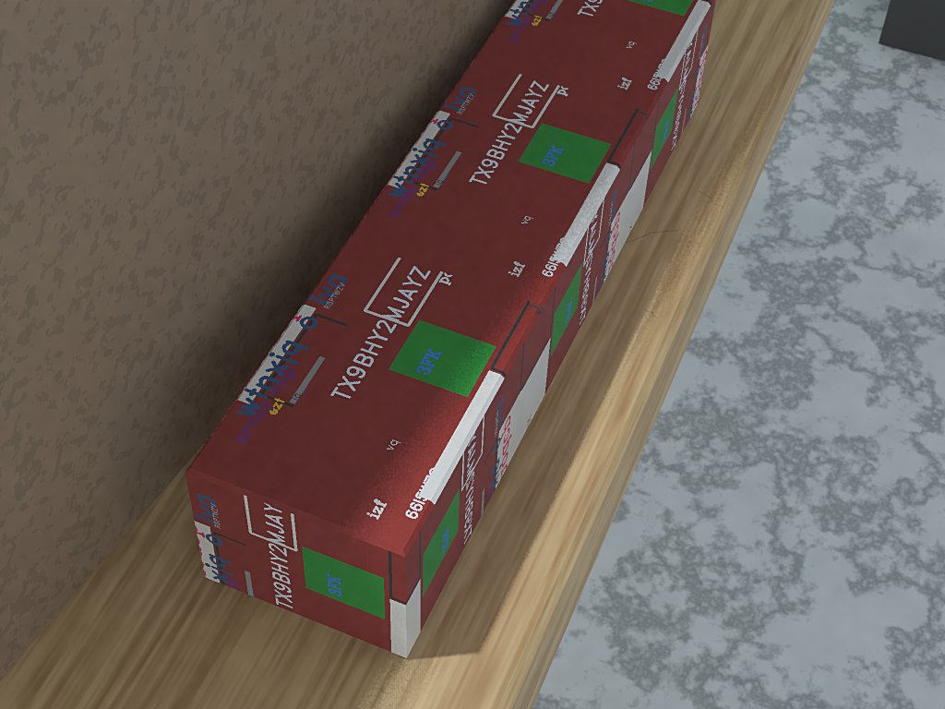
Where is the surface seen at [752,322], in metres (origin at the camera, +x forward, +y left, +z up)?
(1.414, -0.259, 0.029)

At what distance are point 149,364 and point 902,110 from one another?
144.7 centimetres

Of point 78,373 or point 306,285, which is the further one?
point 306,285

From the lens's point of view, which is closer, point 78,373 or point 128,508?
point 78,373

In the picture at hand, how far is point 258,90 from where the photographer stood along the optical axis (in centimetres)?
29.0

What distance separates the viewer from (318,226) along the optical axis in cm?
33.8

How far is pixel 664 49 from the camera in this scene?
363mm

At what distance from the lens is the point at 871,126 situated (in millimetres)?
1601

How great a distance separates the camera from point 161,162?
0.270 m

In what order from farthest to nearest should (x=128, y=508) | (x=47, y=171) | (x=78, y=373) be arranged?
1. (x=128, y=508)
2. (x=78, y=373)
3. (x=47, y=171)

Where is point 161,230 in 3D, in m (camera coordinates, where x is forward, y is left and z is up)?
(0.278, 0.057, 0.023)

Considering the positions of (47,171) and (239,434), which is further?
(239,434)

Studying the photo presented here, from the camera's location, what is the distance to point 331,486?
0.909 feet

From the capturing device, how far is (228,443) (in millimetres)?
283

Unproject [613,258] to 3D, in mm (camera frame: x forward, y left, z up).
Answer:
(363, -33, 23)

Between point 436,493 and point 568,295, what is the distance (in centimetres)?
6.9

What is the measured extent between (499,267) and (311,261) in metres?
0.049

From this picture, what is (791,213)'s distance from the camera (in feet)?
4.959

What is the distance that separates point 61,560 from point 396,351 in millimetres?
76

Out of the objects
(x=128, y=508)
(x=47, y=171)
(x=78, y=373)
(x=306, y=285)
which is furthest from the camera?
(x=306, y=285)

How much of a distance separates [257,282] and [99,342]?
5.4cm

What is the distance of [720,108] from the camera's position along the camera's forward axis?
406 millimetres

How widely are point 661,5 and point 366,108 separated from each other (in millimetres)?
86
